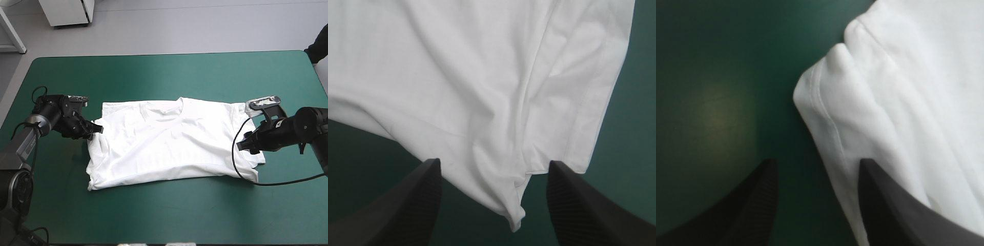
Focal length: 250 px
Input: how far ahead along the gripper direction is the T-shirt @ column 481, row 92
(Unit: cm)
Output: 14.7
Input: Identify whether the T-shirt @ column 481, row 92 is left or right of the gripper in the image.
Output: left
